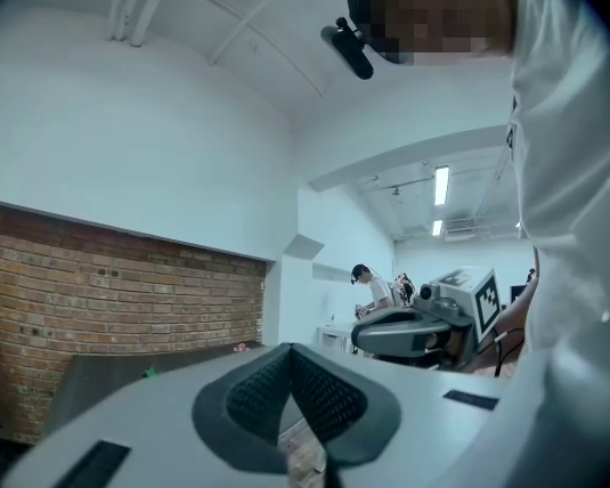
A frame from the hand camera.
[request] What's the camera depth reading for the surface at [384, 188]? Give it in m. Answer in JSON.
[reply] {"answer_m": 3.04}
[request] What's the z-distance of the surface at [341, 120] from the camera? Give it in m. Answer in JSON.
[reply] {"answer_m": 1.41}
[request] Check whether the surface at [393, 119] lies at a greater depth than the surface at [330, 206]. Answer in JSON.
[reply] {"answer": false}
[request] I'd like the distance from the camera to the surface at [427, 250]. Give it in m. Answer in JSON.
[reply] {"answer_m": 5.04}
